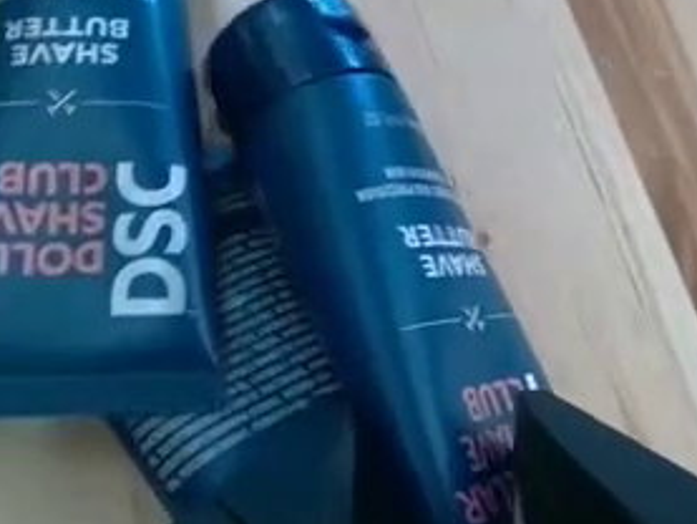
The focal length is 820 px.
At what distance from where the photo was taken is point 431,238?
0.107m

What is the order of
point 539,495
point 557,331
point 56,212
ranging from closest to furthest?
point 539,495
point 56,212
point 557,331

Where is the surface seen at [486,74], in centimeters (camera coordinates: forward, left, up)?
(15.1, -2.6, 3.5)

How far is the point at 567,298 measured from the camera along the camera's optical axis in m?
0.137

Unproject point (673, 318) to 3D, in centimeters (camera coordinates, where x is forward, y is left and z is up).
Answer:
(13.5, -5.4, -0.9)

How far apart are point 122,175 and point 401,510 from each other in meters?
0.060

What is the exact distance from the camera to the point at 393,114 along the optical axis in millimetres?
116

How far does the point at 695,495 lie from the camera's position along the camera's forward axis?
0.237 ft

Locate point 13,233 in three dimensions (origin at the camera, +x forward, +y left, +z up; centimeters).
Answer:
(11.3, 4.6, 0.4)

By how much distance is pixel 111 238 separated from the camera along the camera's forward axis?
113mm

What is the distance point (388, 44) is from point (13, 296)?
0.082 meters

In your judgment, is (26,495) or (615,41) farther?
(615,41)

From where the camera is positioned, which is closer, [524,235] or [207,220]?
[207,220]

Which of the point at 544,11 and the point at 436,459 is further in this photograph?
the point at 544,11

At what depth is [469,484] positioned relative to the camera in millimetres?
94

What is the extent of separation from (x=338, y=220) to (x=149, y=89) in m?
0.038

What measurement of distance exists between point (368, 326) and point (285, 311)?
0.014m

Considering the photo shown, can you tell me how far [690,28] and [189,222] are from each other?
0.101 meters

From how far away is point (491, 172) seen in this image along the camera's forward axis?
0.145 meters

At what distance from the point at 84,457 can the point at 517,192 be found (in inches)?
3.36

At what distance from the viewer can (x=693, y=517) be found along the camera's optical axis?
68mm

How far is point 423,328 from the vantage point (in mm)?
101

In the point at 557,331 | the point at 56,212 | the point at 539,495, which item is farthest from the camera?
the point at 557,331
